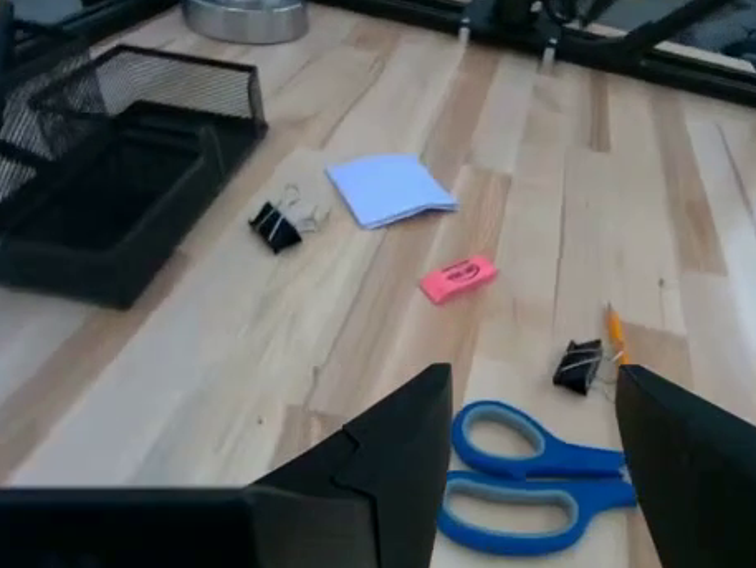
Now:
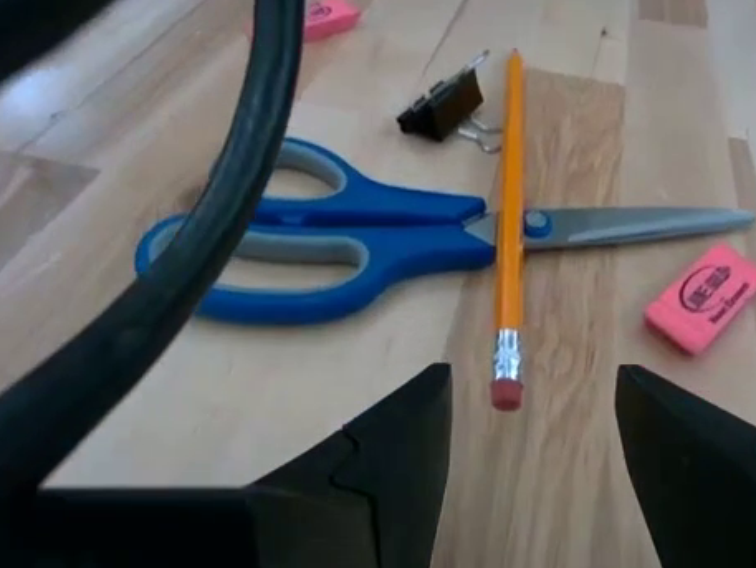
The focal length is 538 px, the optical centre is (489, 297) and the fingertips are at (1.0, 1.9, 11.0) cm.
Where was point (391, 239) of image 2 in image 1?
[582, 489]
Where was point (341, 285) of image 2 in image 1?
[568, 530]
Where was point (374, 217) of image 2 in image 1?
[569, 472]
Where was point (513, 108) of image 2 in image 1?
[620, 361]
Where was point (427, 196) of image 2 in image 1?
[595, 452]
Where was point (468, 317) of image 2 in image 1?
[636, 546]
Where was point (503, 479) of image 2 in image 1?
out of view
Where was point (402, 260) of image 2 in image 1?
[597, 509]
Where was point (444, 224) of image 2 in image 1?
[611, 476]
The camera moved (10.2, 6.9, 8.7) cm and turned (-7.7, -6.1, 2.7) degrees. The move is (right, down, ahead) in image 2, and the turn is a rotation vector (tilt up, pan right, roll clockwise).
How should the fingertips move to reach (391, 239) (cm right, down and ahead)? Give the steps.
Match in image 1: (582, 489)
Lens distortion: small
Corrected for the turn = (582, 489) rotated by (7.7, 6.1, -2.7) degrees = (645, 409)
Shift in x = 645 - 391 = 254 px
Pixels from centre = 645 - 489 = 156 px
Depth = (focal length * move right - pixels from centre * move ahead) / shift = (538 * 10.2 - 156 * 8.7) / 254 = (5487.6 - 1357.2) / 254 = 4130.4 / 254 = 16.3 cm
Right of the camera = (x - centre x) * depth / focal length = (391 - 489) * 16.3 / 538 = -3.0 cm
Down from the camera = (y - centre y) * depth / focal length = (239 - 297) * 16.3 / 538 = -1.8 cm
Offset = (right, down, depth) - fingertips = (-3.0, -1.8, 16.3) - (1.0, 1.9, 11.0) = (-4.0, -3.7, 5.3) cm
Would closing now pinch that exact spot? no
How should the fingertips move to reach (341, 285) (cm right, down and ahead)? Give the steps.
Match in image 1: (568, 530)
Lens distortion: small
Corrected for the turn = (568, 530) rotated by (7.7, 6.1, -2.7) degrees = (632, 447)
Shift in x = 632 - 341 = 291 px
Pixels from centre = 632 - 489 = 143 px
Depth = (focal length * move right - pixels from centre * move ahead) / shift = (538 * 10.2 - 143 * 8.7) / 291 = (5487.6 - 1244.1) / 291 = 4243.5 / 291 = 14.6 cm
Right of the camera = (x - centre x) * depth / focal length = (341 - 489) * 14.6 / 538 = -4.0 cm
Down from the camera = (y - centre y) * depth / focal length = (285 - 297) * 14.6 / 538 = -0.3 cm
Offset = (right, down, depth) - fingertips = (-4.0, -0.3, 14.6) - (1.0, 1.9, 11.0) = (-5.0, -2.2, 3.6) cm
Would closing now pinch that exact spot? no
